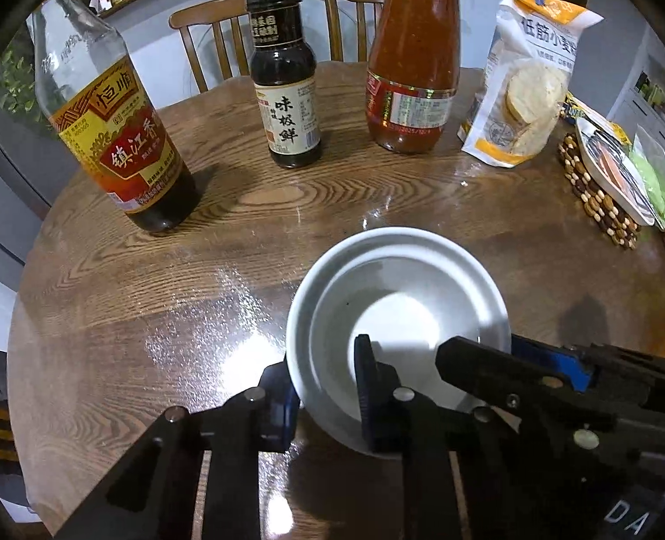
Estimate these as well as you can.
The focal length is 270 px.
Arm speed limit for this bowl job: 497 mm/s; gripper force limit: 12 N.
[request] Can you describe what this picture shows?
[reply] Black gripper jaws reach toward an empty white bowl on a shiny round wooden table, with sauce bottles and a snack bag standing behind it.
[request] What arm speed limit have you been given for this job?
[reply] 497 mm/s
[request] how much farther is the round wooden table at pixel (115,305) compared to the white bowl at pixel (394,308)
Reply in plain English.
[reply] Approximately 2.4 centimetres.
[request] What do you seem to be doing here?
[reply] I seem to be gripping or moving the white bowl on the table.
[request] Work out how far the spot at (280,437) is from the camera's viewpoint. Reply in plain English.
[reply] About 6.4 centimetres.
